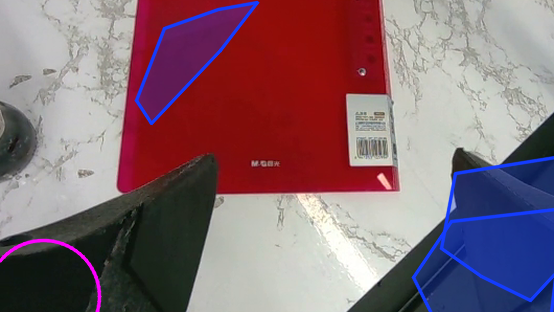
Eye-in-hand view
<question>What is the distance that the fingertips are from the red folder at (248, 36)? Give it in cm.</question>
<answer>The red folder at (248, 36) lies roughly 27 centimetres from the fingertips.</answer>
